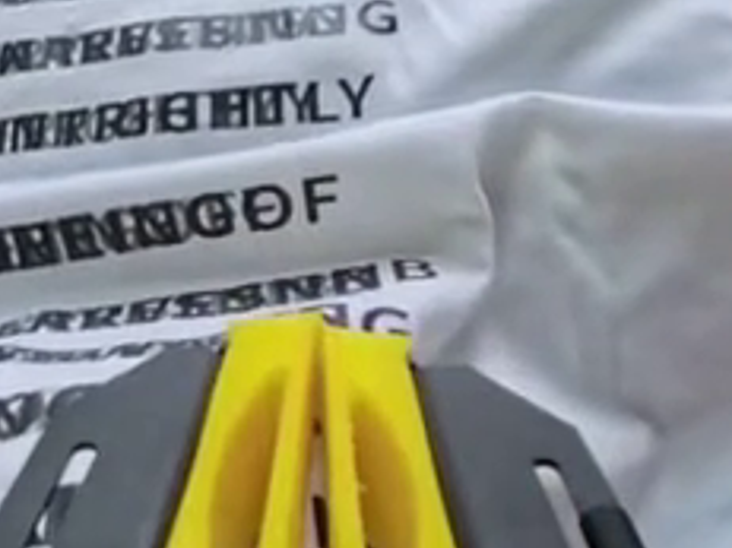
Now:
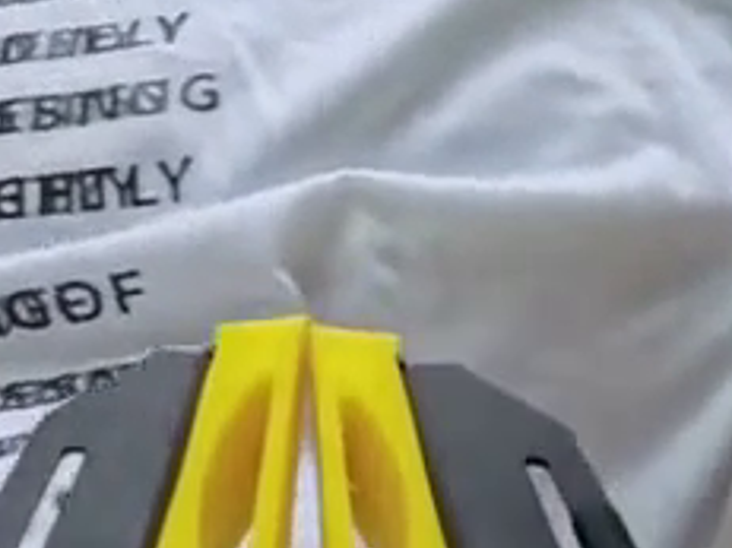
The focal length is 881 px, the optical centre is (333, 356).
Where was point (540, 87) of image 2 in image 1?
[701, 28]
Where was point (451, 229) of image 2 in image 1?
[630, 153]
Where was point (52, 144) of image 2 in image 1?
[223, 60]
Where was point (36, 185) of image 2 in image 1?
[208, 99]
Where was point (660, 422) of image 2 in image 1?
out of view
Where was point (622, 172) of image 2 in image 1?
out of view
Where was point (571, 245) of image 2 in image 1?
out of view
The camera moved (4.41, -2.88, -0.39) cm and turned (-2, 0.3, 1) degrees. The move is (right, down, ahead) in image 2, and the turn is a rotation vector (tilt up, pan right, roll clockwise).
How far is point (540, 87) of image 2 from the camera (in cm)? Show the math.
In image 1: (701, 28)
Lens distortion: too large to triangulate
Estimated depth ≈ 22.0 cm
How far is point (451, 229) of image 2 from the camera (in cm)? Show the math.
In image 1: (630, 153)
Lens distortion: too large to triangulate
Estimated depth ≈ 21.5 cm
